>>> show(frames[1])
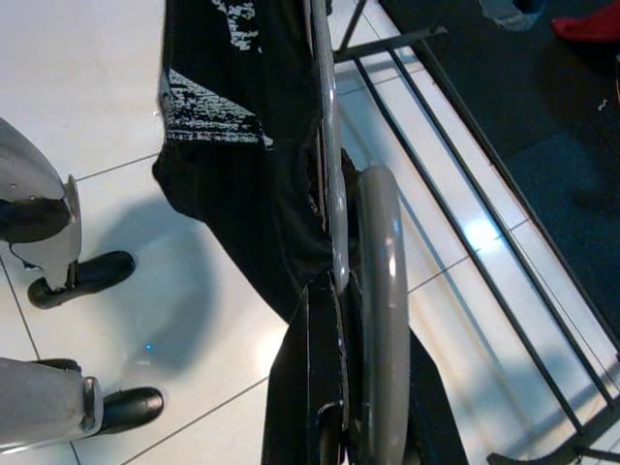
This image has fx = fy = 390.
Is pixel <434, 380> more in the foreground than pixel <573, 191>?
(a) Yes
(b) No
(a) Yes
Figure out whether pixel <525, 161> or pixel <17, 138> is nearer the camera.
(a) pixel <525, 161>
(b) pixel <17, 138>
(b) pixel <17, 138>
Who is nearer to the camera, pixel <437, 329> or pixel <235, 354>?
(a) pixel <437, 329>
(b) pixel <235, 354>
(b) pixel <235, 354>
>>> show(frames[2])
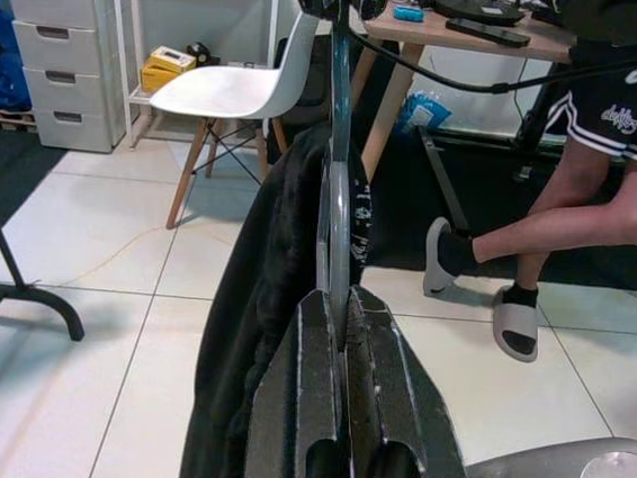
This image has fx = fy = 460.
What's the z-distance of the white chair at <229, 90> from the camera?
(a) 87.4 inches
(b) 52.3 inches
(b) 52.3 inches
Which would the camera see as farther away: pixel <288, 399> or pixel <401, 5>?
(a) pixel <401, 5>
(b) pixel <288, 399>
(a) pixel <401, 5>
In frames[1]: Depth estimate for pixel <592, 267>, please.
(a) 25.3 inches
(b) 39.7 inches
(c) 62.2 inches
(b) 39.7 inches
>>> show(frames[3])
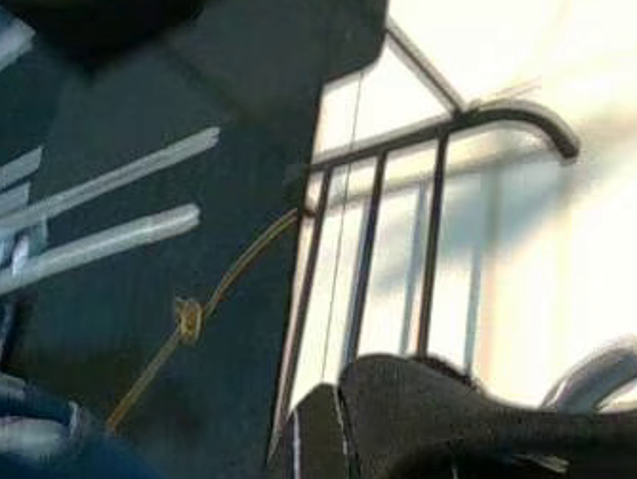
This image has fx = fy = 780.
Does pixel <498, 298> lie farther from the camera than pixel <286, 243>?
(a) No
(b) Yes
(a) No
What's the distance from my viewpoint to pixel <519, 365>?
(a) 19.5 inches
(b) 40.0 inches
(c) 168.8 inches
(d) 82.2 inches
(b) 40.0 inches
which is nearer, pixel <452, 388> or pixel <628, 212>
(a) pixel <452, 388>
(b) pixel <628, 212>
(a) pixel <452, 388>
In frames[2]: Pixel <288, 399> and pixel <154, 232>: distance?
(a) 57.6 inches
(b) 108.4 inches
(a) 57.6 inches
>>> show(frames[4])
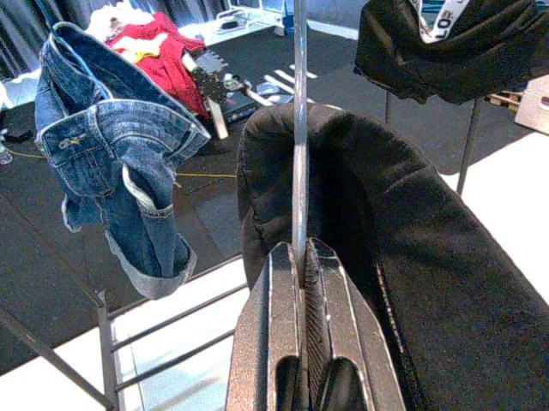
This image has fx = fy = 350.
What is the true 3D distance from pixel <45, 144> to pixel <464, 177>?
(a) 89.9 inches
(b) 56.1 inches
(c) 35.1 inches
(c) 35.1 inches
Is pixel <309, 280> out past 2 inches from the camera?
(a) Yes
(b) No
(a) Yes
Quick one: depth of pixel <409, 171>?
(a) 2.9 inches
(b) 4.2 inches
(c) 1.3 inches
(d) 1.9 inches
(b) 4.2 inches
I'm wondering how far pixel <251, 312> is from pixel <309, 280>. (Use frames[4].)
0.8 inches.
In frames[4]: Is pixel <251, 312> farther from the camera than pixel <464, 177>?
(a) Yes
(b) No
(b) No
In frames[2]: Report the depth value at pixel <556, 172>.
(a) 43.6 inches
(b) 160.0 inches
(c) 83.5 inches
(a) 43.6 inches
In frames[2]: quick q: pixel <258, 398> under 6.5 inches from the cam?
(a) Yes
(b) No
(a) Yes
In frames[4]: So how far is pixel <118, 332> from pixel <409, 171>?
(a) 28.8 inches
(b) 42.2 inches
(b) 42.2 inches
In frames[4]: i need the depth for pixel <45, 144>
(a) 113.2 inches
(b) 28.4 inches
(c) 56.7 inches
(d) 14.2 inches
(d) 14.2 inches
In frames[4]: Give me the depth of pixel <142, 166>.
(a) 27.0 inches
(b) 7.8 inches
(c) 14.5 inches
(c) 14.5 inches
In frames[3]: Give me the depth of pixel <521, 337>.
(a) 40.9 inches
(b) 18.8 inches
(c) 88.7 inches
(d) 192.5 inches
(a) 40.9 inches
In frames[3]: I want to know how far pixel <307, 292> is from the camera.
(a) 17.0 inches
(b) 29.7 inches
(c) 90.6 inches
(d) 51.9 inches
(d) 51.9 inches
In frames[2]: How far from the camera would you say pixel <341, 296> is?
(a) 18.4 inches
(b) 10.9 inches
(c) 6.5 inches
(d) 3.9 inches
(d) 3.9 inches
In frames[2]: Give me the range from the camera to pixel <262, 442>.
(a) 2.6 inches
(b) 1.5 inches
(a) 2.6 inches
